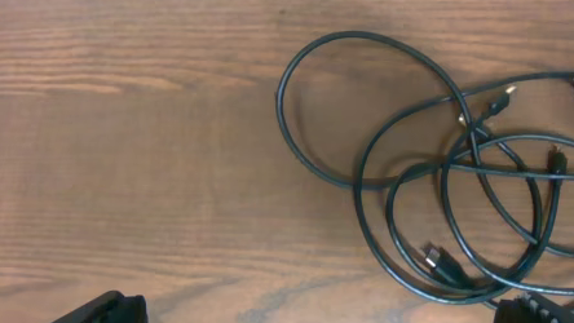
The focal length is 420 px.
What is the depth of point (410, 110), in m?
0.384
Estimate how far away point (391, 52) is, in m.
0.408
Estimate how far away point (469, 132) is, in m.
0.374
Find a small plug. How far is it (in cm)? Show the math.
Location: (447, 273)
Opposite edges: (424, 247), (464, 287)
Size in the image = √((464 − 424)² + (287 − 247)²) = 57 px
Actual size ≈ 4.4 cm
Distance from the camera = focal length × actual size / size in the image = 420 × 4.4 / 57 = 32.4 cm
